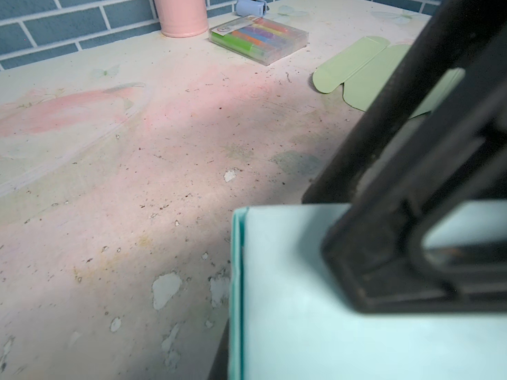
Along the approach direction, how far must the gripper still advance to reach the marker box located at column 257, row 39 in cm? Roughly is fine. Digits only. 37
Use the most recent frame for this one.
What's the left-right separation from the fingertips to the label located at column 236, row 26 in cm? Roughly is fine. 1 left
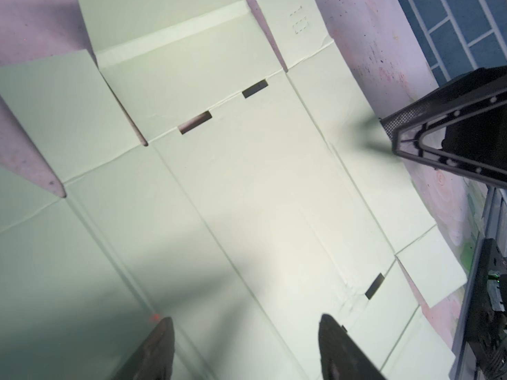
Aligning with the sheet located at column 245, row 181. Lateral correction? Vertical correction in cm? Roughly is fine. 0 right, then 3 up
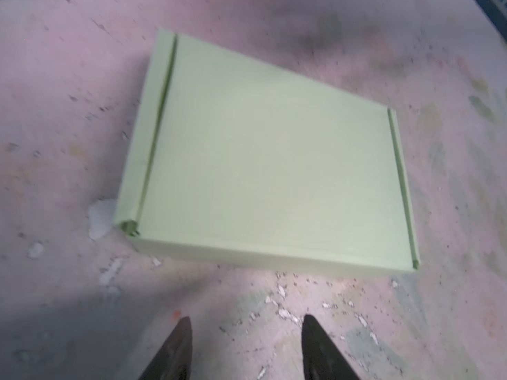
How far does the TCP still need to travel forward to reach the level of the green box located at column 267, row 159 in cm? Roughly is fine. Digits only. 5
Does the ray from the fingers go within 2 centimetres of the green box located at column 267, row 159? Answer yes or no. no
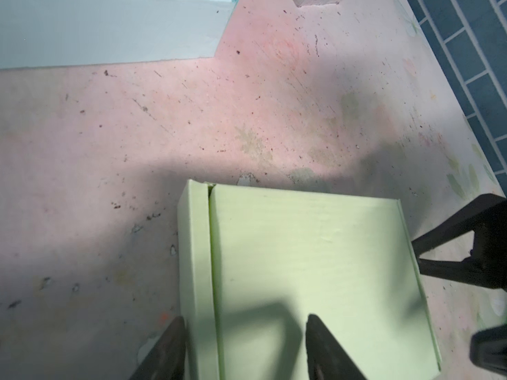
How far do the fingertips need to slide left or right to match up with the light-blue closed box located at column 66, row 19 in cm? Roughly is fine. 8 left
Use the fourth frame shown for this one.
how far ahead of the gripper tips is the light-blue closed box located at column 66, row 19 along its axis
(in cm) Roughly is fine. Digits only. 7
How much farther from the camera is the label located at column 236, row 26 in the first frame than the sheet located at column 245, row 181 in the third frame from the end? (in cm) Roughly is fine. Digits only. 27
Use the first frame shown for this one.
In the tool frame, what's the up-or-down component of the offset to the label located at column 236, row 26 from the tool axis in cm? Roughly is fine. 15 up
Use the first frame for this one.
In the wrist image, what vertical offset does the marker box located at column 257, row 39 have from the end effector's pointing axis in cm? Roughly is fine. 12 up
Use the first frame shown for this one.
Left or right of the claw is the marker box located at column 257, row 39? right
